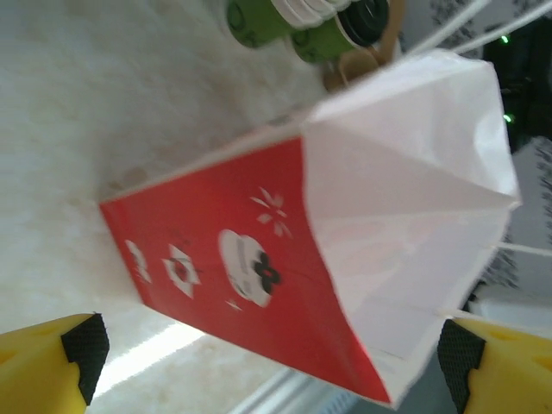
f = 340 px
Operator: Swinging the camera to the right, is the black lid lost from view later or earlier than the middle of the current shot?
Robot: later
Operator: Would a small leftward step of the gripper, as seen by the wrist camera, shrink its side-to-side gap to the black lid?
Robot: no
